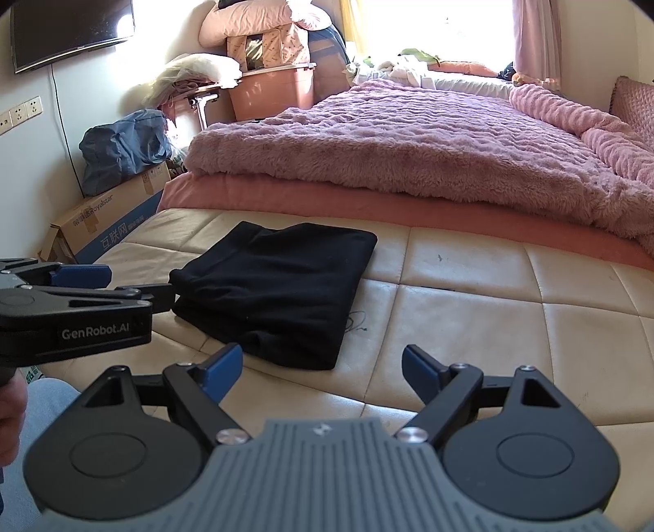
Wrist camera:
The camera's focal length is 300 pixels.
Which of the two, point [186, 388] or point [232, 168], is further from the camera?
point [232, 168]
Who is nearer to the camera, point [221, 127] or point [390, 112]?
point [221, 127]
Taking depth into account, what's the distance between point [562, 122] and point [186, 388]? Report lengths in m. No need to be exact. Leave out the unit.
1.69
